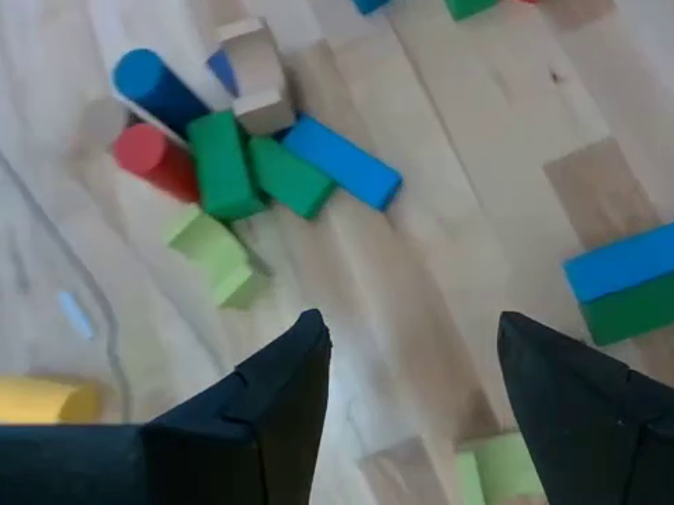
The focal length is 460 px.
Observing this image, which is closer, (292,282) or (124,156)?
(124,156)

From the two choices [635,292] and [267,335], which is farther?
[267,335]

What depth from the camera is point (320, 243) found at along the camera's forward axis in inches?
11.41

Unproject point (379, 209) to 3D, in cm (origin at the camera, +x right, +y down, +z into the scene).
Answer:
(2.6, -2.6, 27.5)

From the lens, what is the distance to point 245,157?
0.928ft

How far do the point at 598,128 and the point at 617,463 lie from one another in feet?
0.856

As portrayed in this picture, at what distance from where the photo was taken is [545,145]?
271 mm

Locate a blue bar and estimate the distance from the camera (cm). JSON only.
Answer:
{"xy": [643, 258], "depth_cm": 23.4}

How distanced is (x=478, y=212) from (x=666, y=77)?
142 mm

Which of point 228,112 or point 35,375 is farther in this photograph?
point 35,375

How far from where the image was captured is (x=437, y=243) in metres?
0.274

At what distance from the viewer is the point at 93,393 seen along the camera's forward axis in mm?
297

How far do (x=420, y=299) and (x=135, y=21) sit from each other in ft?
0.966

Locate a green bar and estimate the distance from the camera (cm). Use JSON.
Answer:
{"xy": [660, 298], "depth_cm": 23.0}

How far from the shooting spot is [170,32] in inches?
13.49

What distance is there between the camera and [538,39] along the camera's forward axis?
284mm

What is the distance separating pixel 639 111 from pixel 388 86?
0.156 meters

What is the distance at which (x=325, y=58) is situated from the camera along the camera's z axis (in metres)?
0.313

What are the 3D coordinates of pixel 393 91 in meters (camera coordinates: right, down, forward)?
(0.038, -0.106, 0.298)
